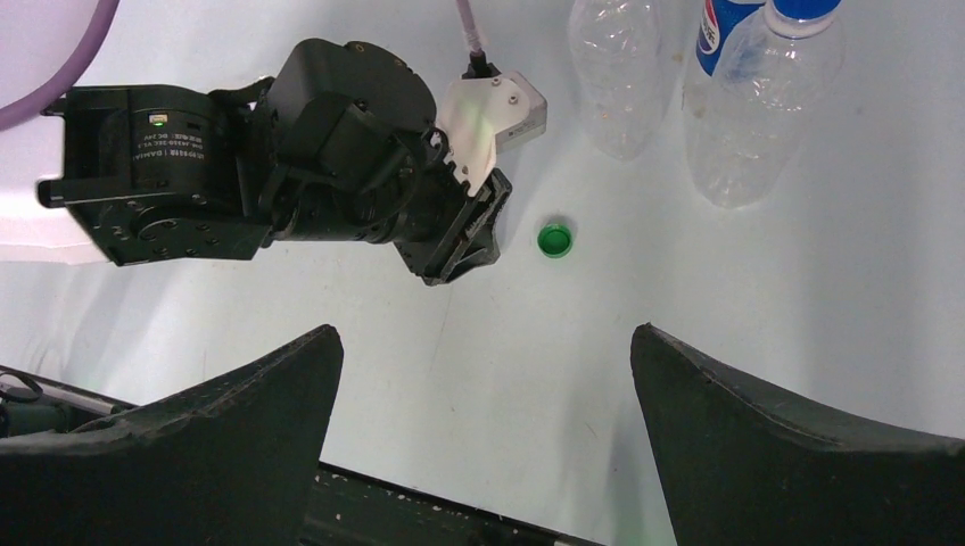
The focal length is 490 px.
The sideways direction that takes the gripper away from the green cap @ [554, 239] is left.
Carrying the green cap @ [554, 239] to the labelled bottle @ [782, 51] means a horizontal move to the right in the frame.
Along the camera's depth axis, the green cap @ [554, 239] relative to the labelled bottle @ [782, 51] is farther.
